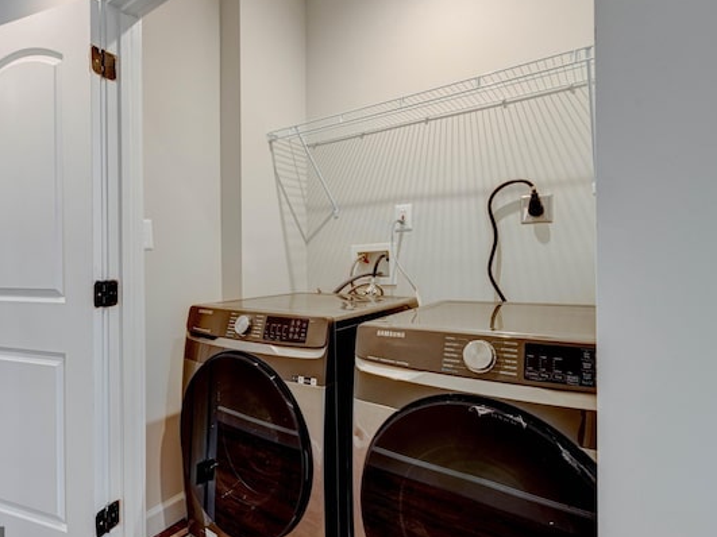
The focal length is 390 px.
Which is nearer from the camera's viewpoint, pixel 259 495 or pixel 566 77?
pixel 259 495

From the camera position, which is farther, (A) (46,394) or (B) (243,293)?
(B) (243,293)

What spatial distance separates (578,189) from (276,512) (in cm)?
145

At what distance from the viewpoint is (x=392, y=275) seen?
1810 mm

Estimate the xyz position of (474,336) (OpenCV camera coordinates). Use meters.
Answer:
(0.25, 0.15, 0.87)

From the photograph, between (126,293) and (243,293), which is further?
(243,293)

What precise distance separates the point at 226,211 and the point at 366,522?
1.34m

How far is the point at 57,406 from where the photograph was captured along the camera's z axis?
4.06 feet

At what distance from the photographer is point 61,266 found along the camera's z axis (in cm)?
122

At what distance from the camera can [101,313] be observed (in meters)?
1.22

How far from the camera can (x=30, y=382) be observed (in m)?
1.27

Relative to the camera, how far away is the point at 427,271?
5.66ft

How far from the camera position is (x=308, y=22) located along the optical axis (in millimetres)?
2079

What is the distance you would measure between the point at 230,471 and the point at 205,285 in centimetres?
78

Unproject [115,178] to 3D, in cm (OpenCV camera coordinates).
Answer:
(-80, -29, 125)

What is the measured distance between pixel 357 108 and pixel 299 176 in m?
0.44

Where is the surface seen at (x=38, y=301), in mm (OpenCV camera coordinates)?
(-1071, 111, 1257)

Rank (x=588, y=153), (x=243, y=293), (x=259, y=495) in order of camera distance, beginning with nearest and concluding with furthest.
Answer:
(x=259, y=495) < (x=588, y=153) < (x=243, y=293)

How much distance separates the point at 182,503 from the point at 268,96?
6.02 feet

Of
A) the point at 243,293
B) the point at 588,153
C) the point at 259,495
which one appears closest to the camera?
the point at 259,495

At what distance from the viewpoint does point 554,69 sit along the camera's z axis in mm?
1264

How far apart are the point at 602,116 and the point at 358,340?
0.72m

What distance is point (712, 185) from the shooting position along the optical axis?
0.44 meters
